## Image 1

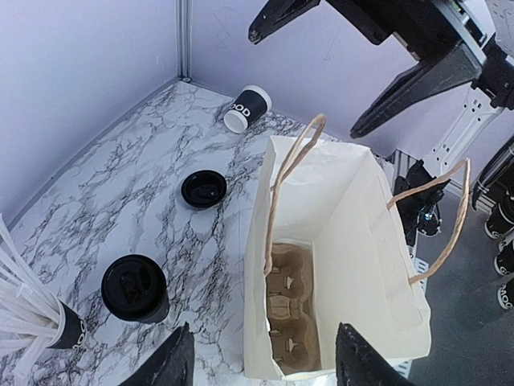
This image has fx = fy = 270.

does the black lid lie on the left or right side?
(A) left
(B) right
A
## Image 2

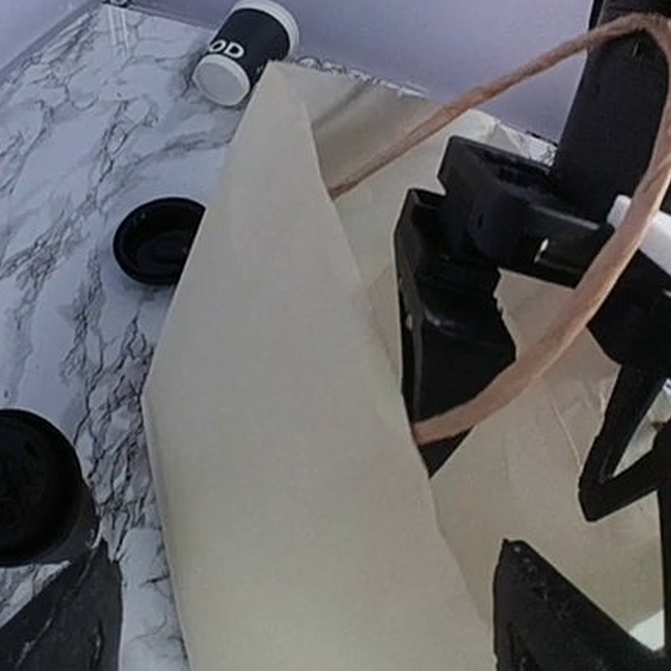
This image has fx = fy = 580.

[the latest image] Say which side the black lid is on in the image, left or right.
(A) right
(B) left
B
